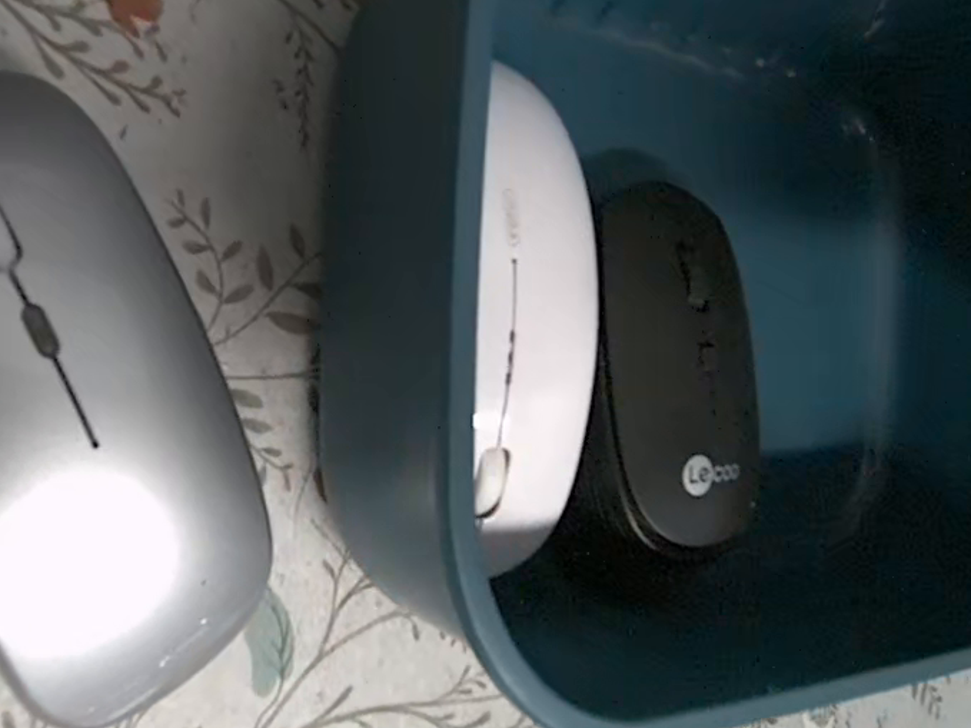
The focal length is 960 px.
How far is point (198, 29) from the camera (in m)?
0.194
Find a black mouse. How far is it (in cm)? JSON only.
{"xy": [668, 466], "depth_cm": 22.8}
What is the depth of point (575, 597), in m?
0.238
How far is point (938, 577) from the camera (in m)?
0.284
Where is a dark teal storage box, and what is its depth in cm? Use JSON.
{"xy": [772, 43], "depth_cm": 26.9}
